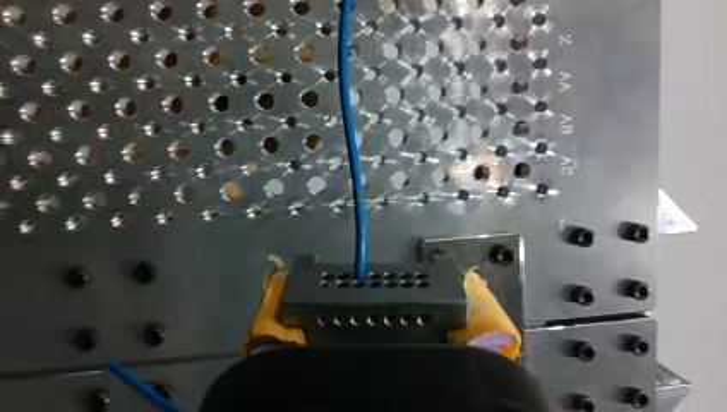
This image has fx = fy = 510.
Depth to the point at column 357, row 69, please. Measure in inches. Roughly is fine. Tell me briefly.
9 inches, roughly.
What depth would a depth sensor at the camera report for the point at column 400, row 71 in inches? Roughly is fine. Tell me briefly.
About 9 inches from the camera.
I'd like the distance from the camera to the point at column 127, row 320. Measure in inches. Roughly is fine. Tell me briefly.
Close to 10 inches.
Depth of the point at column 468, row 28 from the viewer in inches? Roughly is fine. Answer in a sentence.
The camera is 9 inches from the point at column 468, row 28.
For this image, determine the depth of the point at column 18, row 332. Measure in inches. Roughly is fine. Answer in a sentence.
It's roughly 9 inches from the lens.
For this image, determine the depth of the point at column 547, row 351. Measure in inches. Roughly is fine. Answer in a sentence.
The depth is 11 inches.
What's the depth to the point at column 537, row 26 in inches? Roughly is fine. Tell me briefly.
Somewhere near 10 inches.
